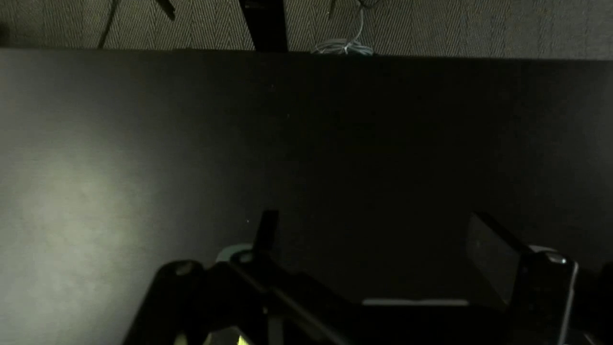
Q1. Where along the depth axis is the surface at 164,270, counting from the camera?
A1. 0.11 metres

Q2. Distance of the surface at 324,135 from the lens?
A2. 0.39 metres

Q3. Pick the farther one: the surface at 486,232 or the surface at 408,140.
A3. The surface at 408,140

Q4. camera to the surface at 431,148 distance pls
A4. 0.40 metres

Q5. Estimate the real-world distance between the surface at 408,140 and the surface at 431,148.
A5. 0.03 metres

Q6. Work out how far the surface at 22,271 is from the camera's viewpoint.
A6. 0.40 metres

